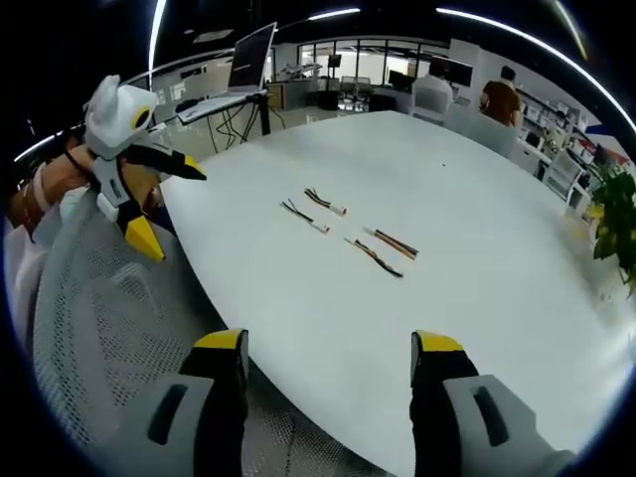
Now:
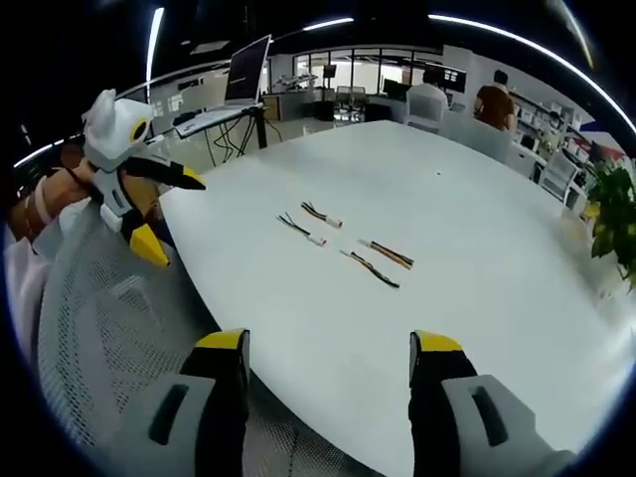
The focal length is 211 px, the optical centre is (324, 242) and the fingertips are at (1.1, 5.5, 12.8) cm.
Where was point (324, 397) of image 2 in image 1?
[325, 388]
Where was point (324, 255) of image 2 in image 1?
[327, 243]
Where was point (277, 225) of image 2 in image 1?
[280, 211]
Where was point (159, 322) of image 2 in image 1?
[158, 309]
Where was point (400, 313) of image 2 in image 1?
[403, 305]
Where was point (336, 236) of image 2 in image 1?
[340, 223]
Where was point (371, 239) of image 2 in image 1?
[376, 227]
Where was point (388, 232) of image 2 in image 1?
[393, 221]
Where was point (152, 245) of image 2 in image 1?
[148, 238]
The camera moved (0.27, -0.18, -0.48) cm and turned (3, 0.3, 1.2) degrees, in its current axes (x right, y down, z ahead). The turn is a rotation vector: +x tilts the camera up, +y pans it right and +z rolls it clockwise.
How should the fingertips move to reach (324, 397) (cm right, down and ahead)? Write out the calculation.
Same point in image 1: (325, 388)
Lens distortion: too large to triangulate
Estimated depth ~ 15.3 cm
Right of the camera ~ 0.0 cm
Down from the camera ~ 14.0 cm
Offset = (right, down, depth) - fingertips = (0.0, 14.0, 15.3) - (1.1, 5.5, 12.8) = (-1.1, 8.5, 2.5) cm
Would the fingertips close on that exact spot? no
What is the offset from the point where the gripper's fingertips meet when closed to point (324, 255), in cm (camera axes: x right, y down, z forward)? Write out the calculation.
Same point in image 1: (327, 243)
Lens distortion: small
With the camera's turn undone = (327, 243) rotated by (-3, -0.3, -1.2) degrees = (326, 254)
Shift in x = 326 - 324 = 2 px, too small to triangulate
Estimated depth ~ 28.3 cm
Right of the camera = (x - centre x) * depth / focal length = (324 - 324) * 28.3 / 211 = 0.0 cm
Down from the camera = (y - centre y) * depth / focal length = (255 - 242) * 28.3 / 211 = 1.7 cm
Offset = (right, down, depth) - fingertips = (0.0, 1.7, 28.3) - (1.1, 5.5, 12.8) = (-1.1, -3.8, 15.5) cm
Would the fingertips close on that exact spot? no
